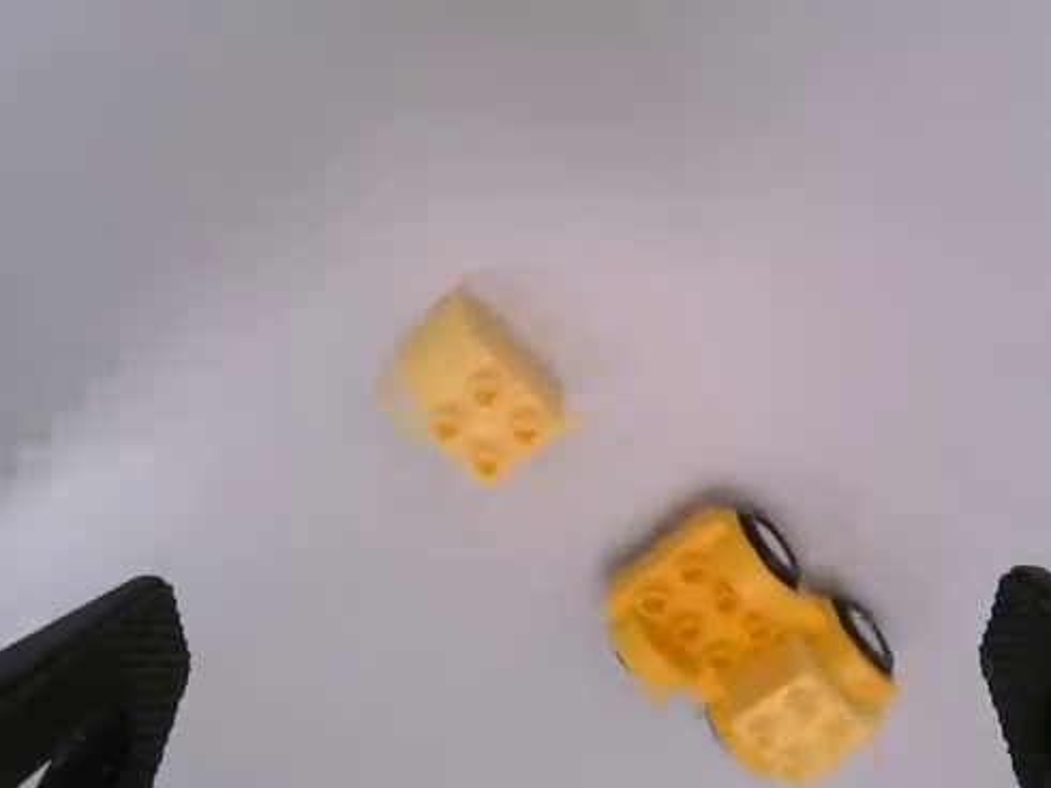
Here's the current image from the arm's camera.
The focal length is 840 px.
Prompt: Width across the yellow studded plastic block at pixel (486, 399), please. Reply in plain English.
Response: For the yellow studded plastic block at pixel (486, 399), the width is 49 millimetres.

Prompt: What's the depth to the yellow studded plastic block at pixel (486, 399)? Reply in plain English.
Response: Looking through the camera, the yellow studded plastic block at pixel (486, 399) is about 235 millimetres away.

